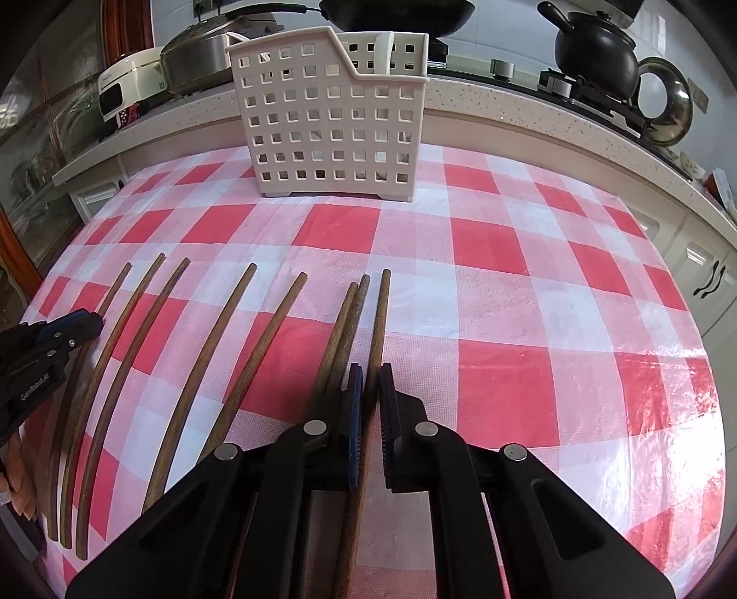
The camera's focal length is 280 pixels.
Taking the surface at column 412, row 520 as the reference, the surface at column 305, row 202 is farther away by 140mm.
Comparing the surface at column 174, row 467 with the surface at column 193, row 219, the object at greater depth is the surface at column 193, row 219.
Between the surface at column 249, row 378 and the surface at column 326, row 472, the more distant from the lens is the surface at column 249, row 378.
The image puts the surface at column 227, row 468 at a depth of 56mm.
